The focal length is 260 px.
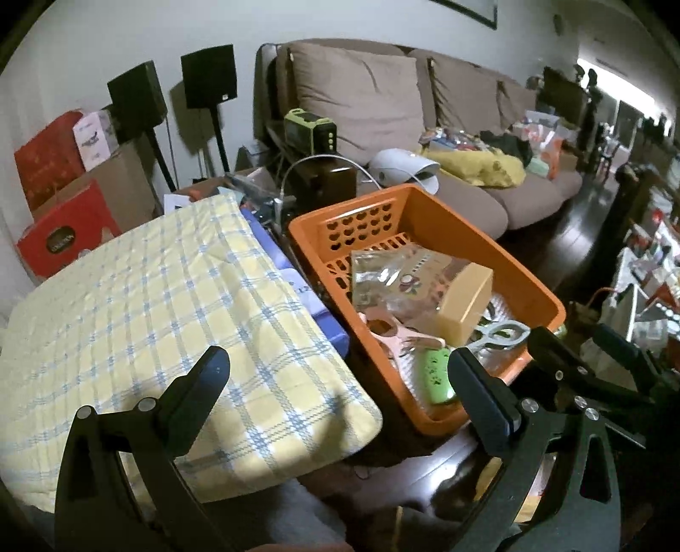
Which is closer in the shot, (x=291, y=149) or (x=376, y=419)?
(x=376, y=419)

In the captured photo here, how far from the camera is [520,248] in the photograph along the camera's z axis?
1178 millimetres

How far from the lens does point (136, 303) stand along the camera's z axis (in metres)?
0.229

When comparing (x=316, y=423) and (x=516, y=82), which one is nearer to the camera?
(x=316, y=423)

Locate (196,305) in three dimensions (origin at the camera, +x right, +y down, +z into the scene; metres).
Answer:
(-0.140, 0.032, 0.231)

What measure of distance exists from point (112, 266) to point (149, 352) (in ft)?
0.622

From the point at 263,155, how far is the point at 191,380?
900mm

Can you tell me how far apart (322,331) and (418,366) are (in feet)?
0.388

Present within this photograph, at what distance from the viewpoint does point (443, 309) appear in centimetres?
24.4

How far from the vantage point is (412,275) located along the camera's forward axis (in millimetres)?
292

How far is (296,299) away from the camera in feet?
0.788

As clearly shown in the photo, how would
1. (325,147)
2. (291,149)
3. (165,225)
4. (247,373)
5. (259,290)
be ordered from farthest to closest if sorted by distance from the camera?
(291,149) > (325,147) > (165,225) > (259,290) > (247,373)

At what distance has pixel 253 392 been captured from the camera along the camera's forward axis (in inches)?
6.57

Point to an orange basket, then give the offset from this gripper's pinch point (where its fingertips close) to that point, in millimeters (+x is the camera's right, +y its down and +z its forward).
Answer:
[527,289], offset (246, -13, 144)

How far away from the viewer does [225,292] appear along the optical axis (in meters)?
0.241

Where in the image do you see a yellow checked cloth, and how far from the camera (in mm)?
(148, 306), 228 mm

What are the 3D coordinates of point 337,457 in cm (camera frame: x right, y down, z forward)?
(0.0, 12.4, 14.4)

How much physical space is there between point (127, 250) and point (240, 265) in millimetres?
216

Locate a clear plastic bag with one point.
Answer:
[391,280]

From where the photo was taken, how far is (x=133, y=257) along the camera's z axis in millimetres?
284
